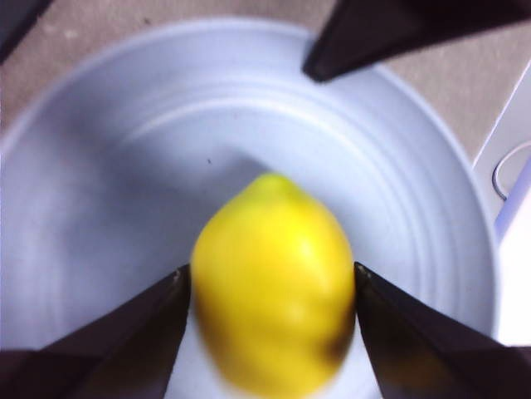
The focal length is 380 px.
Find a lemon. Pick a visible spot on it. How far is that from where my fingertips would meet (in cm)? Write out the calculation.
Where the fingertips would meet: pixel (271, 276), depth ≈ 13.3 cm
Lemon: pixel (274, 270), depth ≈ 10.3 cm
Forward = object depth - fingertip depth = 10.3 - 13.3 = -3.0 cm
Right of the fingertips ≈ 0.1 cm
Down from the fingertips ≈ -0.8 cm
Distance = √(forward² + right² + down²) = √((-3.0)² + 0.1² + (-0.8)²) = 3.1 cm
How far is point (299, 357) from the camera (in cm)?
10.6
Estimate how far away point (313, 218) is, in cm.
11.3
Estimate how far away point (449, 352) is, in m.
0.076
